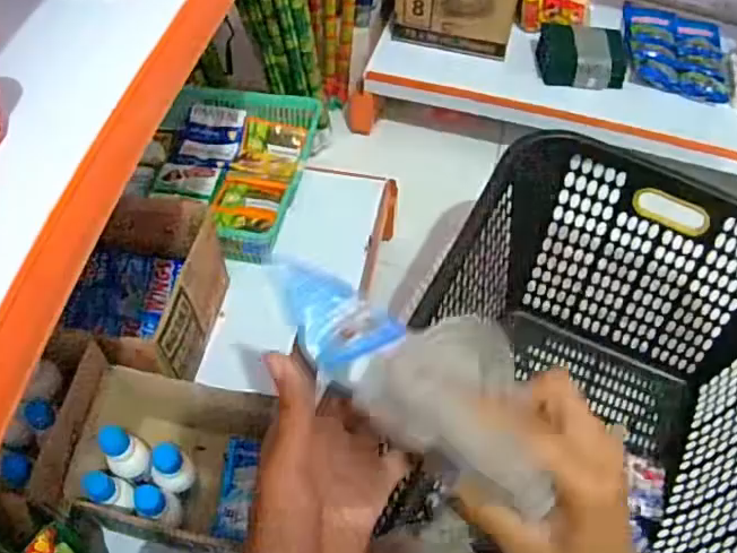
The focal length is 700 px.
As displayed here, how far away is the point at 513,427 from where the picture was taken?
0.30 m

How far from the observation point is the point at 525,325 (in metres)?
1.04

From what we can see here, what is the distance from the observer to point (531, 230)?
0.93 meters

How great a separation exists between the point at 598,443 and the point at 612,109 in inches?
35.39

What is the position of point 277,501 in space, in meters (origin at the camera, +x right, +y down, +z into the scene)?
(-0.039, 0.102, 0.298)

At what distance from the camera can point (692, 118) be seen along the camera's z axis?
1092 mm

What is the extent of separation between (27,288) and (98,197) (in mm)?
83

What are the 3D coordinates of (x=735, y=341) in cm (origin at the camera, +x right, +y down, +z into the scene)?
(50.6, 10.3, 86.2)

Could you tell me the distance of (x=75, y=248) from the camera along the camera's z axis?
1.227 ft

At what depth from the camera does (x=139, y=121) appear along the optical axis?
0.43m

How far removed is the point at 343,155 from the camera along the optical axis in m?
1.24

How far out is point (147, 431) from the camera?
77.3cm

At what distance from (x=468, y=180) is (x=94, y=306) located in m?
0.64

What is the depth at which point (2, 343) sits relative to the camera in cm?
32.1

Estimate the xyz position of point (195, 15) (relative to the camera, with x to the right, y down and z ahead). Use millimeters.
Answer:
(-131, -197, 487)
